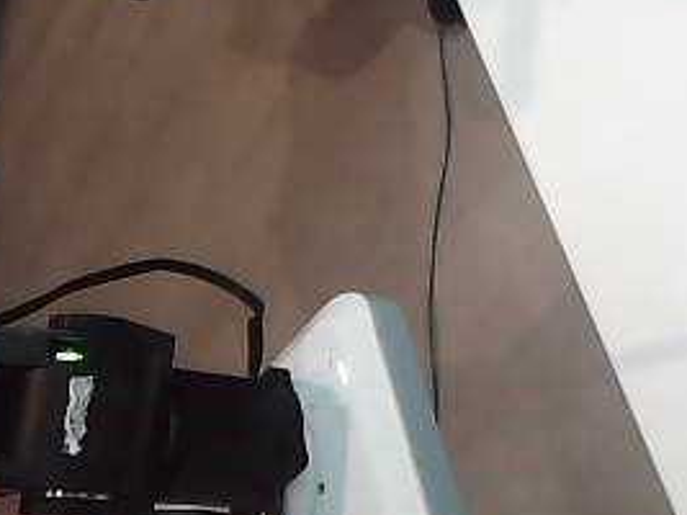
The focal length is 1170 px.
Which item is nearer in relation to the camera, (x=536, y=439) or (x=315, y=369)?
(x=315, y=369)

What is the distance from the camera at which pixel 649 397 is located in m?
0.389

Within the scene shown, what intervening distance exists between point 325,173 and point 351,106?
0.131 meters

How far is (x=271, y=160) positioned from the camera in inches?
91.10

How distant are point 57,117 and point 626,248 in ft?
10.421

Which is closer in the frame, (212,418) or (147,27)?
(212,418)

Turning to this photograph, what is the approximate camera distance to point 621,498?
1385mm

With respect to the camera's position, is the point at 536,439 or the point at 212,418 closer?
the point at 212,418

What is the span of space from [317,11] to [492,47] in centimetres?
181.6

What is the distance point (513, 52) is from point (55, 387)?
0.745 feet

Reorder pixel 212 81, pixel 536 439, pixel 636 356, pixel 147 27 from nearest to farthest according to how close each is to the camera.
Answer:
pixel 636 356 → pixel 536 439 → pixel 212 81 → pixel 147 27

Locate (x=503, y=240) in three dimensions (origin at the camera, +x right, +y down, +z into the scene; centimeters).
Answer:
(22.6, -2.3, 165.7)

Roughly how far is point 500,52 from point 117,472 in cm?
22.9

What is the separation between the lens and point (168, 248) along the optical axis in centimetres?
263.5

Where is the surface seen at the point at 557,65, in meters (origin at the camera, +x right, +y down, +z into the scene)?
(0.084, -0.076, 0.456)

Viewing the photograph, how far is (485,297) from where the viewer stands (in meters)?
1.669

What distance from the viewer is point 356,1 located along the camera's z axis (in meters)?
2.148

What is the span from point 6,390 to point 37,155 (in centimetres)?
312.2

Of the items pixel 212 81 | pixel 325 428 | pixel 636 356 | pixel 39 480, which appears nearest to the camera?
pixel 636 356

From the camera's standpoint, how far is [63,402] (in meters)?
0.486

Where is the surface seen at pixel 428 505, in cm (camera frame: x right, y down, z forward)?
(3.6, 10.3, 49.4)

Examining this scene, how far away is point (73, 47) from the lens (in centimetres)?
344.2

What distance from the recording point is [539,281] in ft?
5.165
